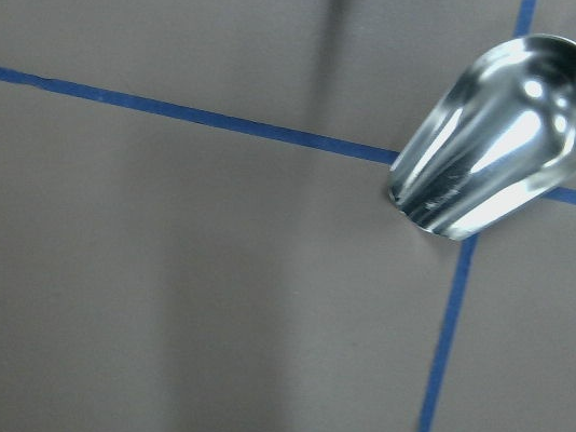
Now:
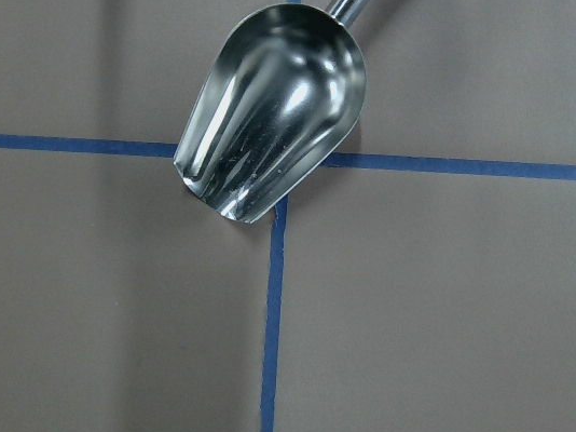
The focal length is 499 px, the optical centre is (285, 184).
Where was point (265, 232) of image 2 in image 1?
[455, 247]
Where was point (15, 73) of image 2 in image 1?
[230, 53]
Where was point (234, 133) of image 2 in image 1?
[452, 150]
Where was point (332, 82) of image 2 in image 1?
[562, 119]
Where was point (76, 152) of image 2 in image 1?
[279, 140]
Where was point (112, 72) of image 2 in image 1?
[328, 68]
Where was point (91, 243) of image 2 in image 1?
[281, 231]
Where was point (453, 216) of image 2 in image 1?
out of view
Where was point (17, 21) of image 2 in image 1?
[239, 0]
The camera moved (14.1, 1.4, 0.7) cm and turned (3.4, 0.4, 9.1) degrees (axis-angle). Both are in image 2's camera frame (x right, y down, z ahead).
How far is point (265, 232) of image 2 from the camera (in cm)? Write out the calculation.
Same point in image 1: (455, 247)
Lens distortion: small
Corrected for the turn = (455, 247) rotated by (-3.4, -0.4, -9.1) degrees = (463, 249)
Disparity in x = 463 − 265 = 198 px
Pixels from centre = 463 − 285 = 178 px
Depth = (focal length × move right − pixels from centre × move ahead) ÷ disparity = (499 × 14.1 − 178 × 0.7) ÷ 198 = (7035.9 − 124.6) ÷ 198 = 6911.3 ÷ 198 = 34.9 cm
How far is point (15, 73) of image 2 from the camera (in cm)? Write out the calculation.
Same point in image 1: (230, 53)
Lens distortion: small
Corrected for the turn = (230, 53) rotated by (-3.4, -0.4, -9.1) degrees = (210, 94)
Disparity in x = 210 − 15 = 195 px
Pixels from centre = 210 − 285 = -75 px
Depth = (focal length × move right − pixels from centre × move ahead) ÷ disparity = (499 × 14.1 − (-75) × 0.7) ÷ 195 = (7035.9 − (-52.5)) ÷ 195 = 7088.4 ÷ 195 = 36.4 cm
